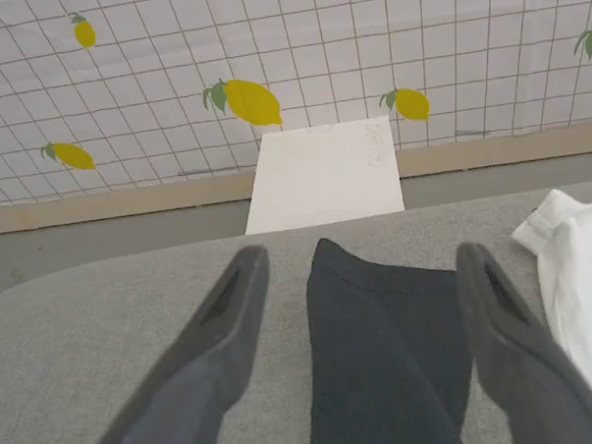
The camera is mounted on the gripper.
[request] Can you tell how much farther the camera is from the spot at column 573, row 174 than from the spot at column 327, row 322? I need it in millimetres. Number only.
[reply] 552
[request] Find the depth of the spot at column 19, row 92. I need it in millimetres. Number only.
[reply] 814
[request] the depth at the lemon-patterned partition at column 308, row 16? I need it in millimetres. Number only.
[reply] 704
[request] camera to the white box at column 327, row 173 distance pls
I need it in millimetres. Number only.
[reply] 743
[request] How far is the lemon-patterned partition at column 308, row 16 to the white box at column 327, row 173? I need it in millimetres. Number only.
[reply] 230
[request] What's the distance between the spot at column 85, row 198 and the spot at column 327, row 322? I need it in millimetres. Number only.
[reply] 835
